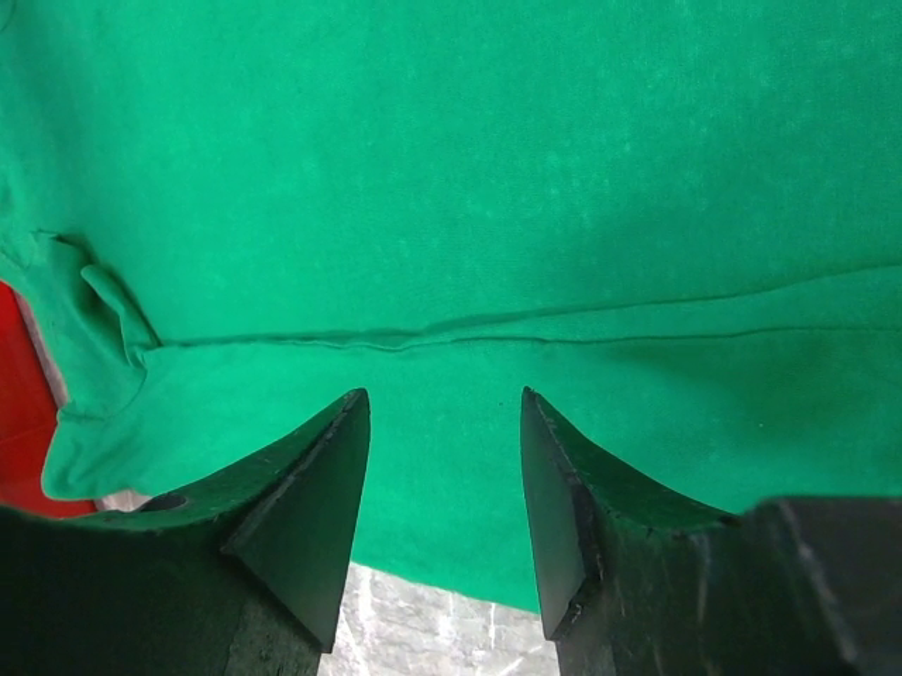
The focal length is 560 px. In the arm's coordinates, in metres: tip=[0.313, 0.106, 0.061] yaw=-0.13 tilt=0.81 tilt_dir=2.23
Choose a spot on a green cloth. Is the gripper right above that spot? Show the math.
Green cloth: at (622, 207)
Going straight down, the gripper lands at: (534, 352)
Error right in the image ≈ 0.026 m
Error up in the image ≈ 0.049 m
Image right, in the arm's axes = (cos(yaw), sin(yaw)) = (cos(-0.13), sin(-0.13)) = (0.992, -0.130)
Image up, in the arm's axes = (-sin(yaw), cos(yaw)) = (0.130, 0.992)
Move = error right × image right + error up × image up = 0.026 × (0.992, -0.130) + 0.049 × (0.130, 0.992) = (0.032, 0.045) m
New position = tip + move = (0.313, 0.106) + (0.032, 0.045) = (0.345, 0.151) m
Length of the move = √(0.032² + 0.045²) = 0.055 m
Lined up (within 0.02 m)? 0.055 ≥ 0.02, so no
